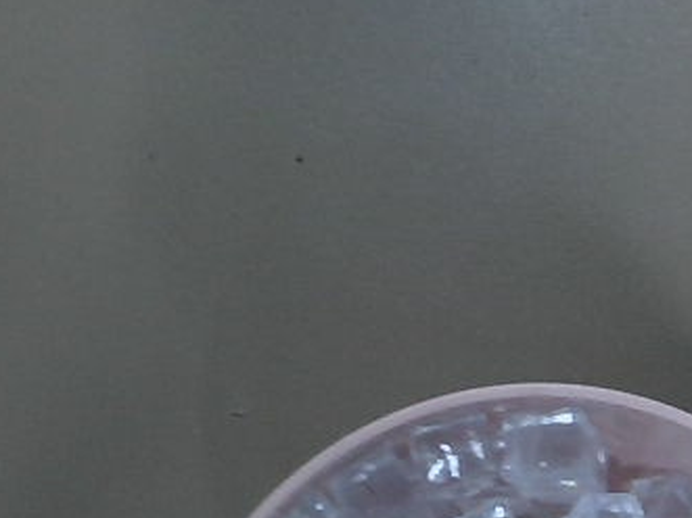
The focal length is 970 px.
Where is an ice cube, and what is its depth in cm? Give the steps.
Pixel: (550, 450)
Edge pixels: (502, 456), (605, 456)
Size in the image = 605 − 502 = 103 px
Actual size ≈ 3.0 cm
Depth = focal length × actual size / size in the image = 970 × 3.0 / 103 = 28.3 cm
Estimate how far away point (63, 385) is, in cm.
35.2
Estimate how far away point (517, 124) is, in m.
0.358
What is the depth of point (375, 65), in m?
0.360
